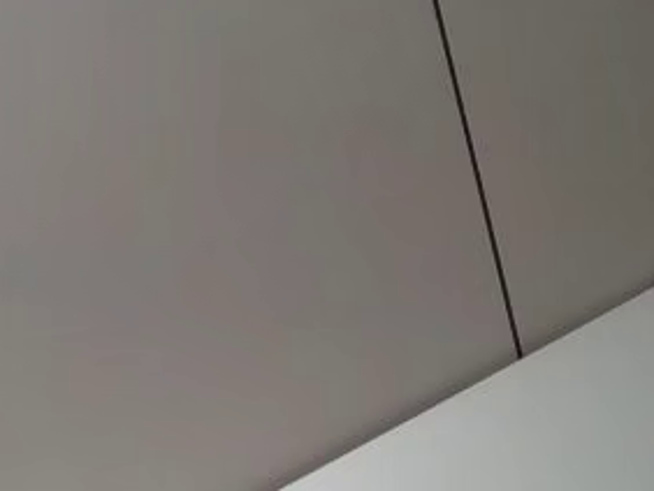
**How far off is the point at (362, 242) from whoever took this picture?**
roughly 59.5 centimeters

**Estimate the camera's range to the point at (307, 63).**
roughly 55.8 centimeters

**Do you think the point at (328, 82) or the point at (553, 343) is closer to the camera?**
the point at (328, 82)

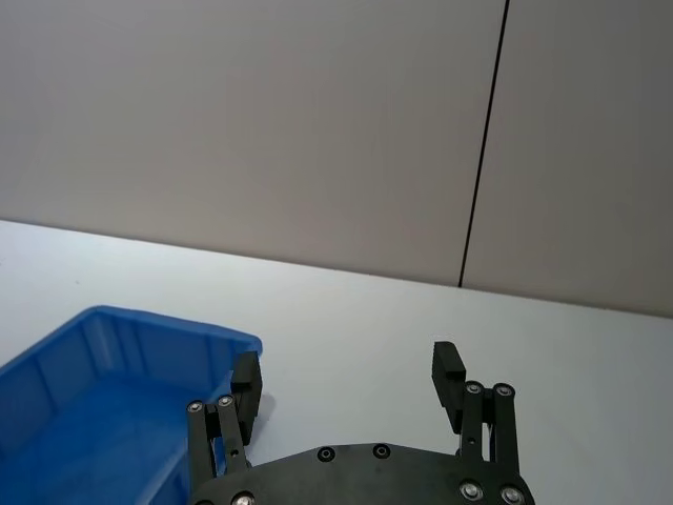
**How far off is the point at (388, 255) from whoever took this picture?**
roughly 58.7 centimeters

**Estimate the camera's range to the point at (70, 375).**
roughly 36.8 centimeters

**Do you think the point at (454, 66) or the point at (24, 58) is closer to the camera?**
the point at (454, 66)

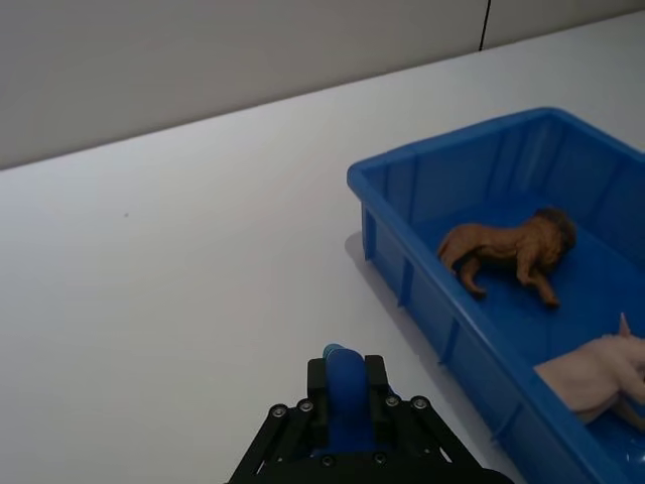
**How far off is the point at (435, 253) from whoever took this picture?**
roughly 28.9 centimeters

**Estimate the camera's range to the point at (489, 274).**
roughly 27.1 centimeters

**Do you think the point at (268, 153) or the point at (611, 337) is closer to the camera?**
the point at (611, 337)

